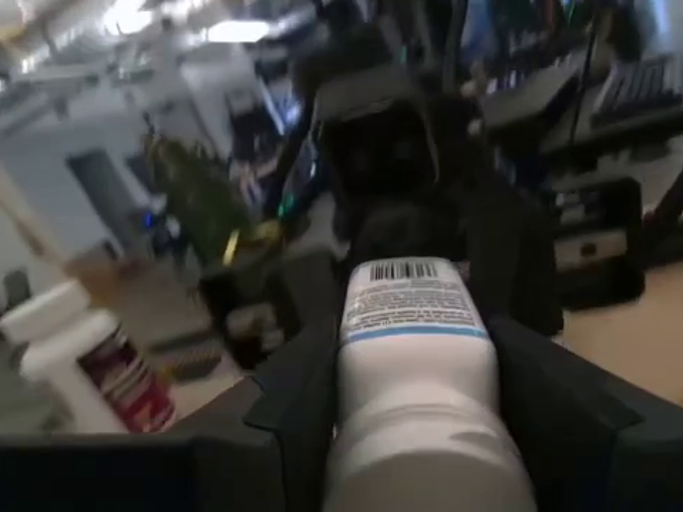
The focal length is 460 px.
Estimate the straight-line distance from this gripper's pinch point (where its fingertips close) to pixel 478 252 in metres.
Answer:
0.070

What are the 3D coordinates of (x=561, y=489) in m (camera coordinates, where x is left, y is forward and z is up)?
(-0.035, 0.071, -0.038)

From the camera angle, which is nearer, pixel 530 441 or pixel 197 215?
pixel 530 441

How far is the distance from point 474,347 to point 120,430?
315 mm

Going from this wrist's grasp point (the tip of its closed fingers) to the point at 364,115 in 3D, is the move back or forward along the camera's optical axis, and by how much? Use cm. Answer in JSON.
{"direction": "forward", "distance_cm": 8.0}

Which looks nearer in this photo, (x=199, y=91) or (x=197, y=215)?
(x=197, y=215)

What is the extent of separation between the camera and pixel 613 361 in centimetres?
41.6

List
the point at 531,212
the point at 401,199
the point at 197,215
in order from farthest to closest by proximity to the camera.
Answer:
1. the point at 197,215
2. the point at 401,199
3. the point at 531,212

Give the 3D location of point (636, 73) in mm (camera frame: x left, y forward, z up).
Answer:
(-704, 1046, 437)

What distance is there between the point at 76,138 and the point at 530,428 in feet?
18.929

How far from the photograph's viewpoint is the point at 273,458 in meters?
0.060

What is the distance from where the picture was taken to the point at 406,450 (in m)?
0.074

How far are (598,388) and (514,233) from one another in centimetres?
10.9

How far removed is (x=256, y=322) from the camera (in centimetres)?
21.9

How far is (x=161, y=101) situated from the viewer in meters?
4.853

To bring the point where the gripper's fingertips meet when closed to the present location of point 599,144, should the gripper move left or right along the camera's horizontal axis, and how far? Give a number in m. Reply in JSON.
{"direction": "right", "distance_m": 0.490}

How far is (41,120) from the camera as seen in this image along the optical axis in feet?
16.129

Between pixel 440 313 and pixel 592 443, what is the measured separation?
0.044 metres

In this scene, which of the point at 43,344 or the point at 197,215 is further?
the point at 197,215

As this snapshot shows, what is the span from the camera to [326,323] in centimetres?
10.3

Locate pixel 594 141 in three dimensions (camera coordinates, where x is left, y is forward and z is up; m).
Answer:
(-0.497, 0.871, 0.226)

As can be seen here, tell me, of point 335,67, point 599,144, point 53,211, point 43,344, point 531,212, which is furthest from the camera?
point 53,211

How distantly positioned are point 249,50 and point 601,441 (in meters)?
5.138

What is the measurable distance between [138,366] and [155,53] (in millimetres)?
5114

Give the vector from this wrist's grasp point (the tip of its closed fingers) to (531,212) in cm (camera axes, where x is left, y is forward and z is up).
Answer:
(-5.6, 6.6, 3.7)

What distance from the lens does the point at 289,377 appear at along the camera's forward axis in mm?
76

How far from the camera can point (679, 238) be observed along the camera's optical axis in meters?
0.515
